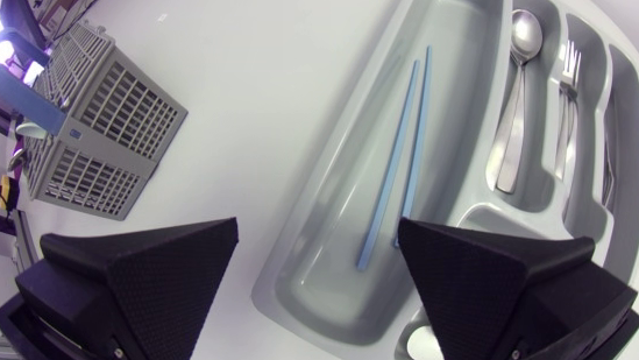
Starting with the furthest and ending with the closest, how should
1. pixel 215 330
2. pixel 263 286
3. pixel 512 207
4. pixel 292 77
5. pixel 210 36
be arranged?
pixel 210 36 > pixel 292 77 > pixel 215 330 > pixel 263 286 > pixel 512 207

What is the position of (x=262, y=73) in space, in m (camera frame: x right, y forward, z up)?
(-0.055, 0.236, 0.101)

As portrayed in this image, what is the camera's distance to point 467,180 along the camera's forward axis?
13.2 centimetres

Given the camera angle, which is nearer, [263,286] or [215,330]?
[263,286]

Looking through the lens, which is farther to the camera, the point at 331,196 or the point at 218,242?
the point at 331,196

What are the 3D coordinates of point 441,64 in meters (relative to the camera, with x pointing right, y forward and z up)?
(0.110, 0.202, 0.101)

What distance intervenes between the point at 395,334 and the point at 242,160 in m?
0.17

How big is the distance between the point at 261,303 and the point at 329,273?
0.05m

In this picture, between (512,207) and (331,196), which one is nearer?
(512,207)

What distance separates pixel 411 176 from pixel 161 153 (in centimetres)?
22.6

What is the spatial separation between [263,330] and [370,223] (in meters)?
0.12

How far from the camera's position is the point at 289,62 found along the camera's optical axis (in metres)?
0.23

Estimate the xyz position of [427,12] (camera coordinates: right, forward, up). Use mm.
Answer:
(111, 214, 168)

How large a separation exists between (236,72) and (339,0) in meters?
0.14

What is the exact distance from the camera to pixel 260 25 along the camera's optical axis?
10.12 inches

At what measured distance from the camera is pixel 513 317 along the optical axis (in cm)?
4.0

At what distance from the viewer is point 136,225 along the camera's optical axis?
0.22m

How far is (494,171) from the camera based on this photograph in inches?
6.63

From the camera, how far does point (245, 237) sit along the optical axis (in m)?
0.20

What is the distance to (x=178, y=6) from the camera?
0.32m

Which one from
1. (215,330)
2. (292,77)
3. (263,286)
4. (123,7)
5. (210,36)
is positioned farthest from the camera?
(123,7)

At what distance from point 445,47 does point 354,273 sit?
212 millimetres

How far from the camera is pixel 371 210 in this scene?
7.22 inches
